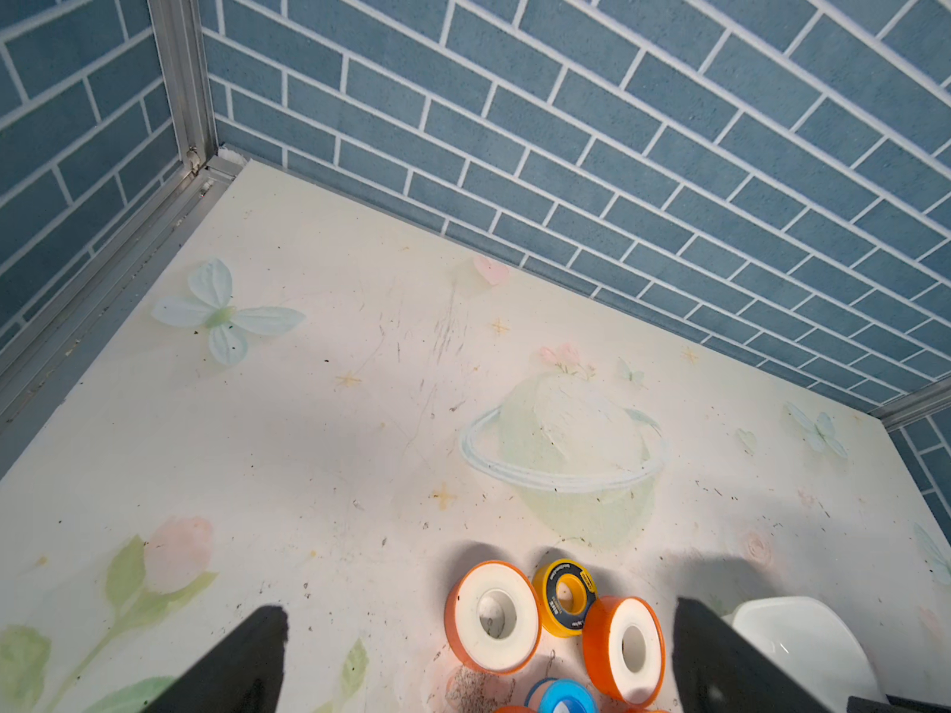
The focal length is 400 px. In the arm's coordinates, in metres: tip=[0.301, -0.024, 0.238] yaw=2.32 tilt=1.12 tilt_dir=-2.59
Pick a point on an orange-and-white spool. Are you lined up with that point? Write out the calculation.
Orange-and-white spool: pixel (491, 602)
Spot straight below the gripper: (345, 659)
Error right in the image ≈ 0.110 m
Error up in the image ≈ 0.038 m
Image right, in the arm's axes = (cos(yaw), sin(yaw)) = (cos(2.32), sin(2.32)) = (-0.681, 0.732)
Image up, in the arm's axes = (-sin(yaw), cos(yaw)) = (-0.732, -0.681)
Move = error right × image right + error up × image up = 0.110 × (-0.681, 0.732) + 0.038 × (-0.732, -0.681) = (-0.103, 0.055) m
New position = tip + move = (0.301, -0.024) + (-0.103, 0.055) = (0.198, 0.031) m
Length of the move = √((-0.103)² + 0.055²) = 0.117 m
Lined up (within 0.02 m)? 0.117 ≥ 0.02, so no
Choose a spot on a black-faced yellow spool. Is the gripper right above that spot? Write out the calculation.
Black-faced yellow spool: pixel (563, 583)
Spot straight below the gripper: (345, 659)
Error right in the image ≈ 0.178 m
Error up in the image ≈ 0.055 m
Image right, in the arm's axes = (cos(yaw), sin(yaw)) = (cos(2.32), sin(2.32)) = (-0.681, 0.732)
Image up, in the arm's axes = (-sin(yaw), cos(yaw)) = (-0.732, -0.681)
Move = error right × image right + error up × image up = 0.178 × (-0.681, 0.732) + 0.055 × (-0.732, -0.681) = (-0.161, 0.093) m
New position = tip + move = (0.301, -0.024) + (-0.161, 0.093) = (0.140, 0.069) m
Length of the move = √((-0.161)² + 0.093²) = 0.186 m
Lined up (within 0.02 m)? 0.186 ≥ 0.02, so no
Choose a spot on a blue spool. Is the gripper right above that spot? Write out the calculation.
Blue spool: pixel (567, 691)
Spot straight below the gripper: (345, 659)
Error right in the image ≈ 0.163 m
Error up in the image ≈ -0.017 m
Image right, in the arm's axes = (cos(yaw), sin(yaw)) = (cos(2.32), sin(2.32)) = (-0.681, 0.732)
Image up, in the arm's axes = (-sin(yaw), cos(yaw)) = (-0.732, -0.681)
Move = error right × image right + error up × image up = 0.163 × (-0.681, 0.732) + (-0.017) × (-0.732, -0.681) = (-0.099, 0.131) m
New position = tip + move = (0.301, -0.024) + (-0.099, 0.131) = (0.202, 0.107) m
Length of the move = √((-0.099)² + 0.131²) = 0.164 m
Lined up (within 0.02 m)? 0.164 ≥ 0.02, so no
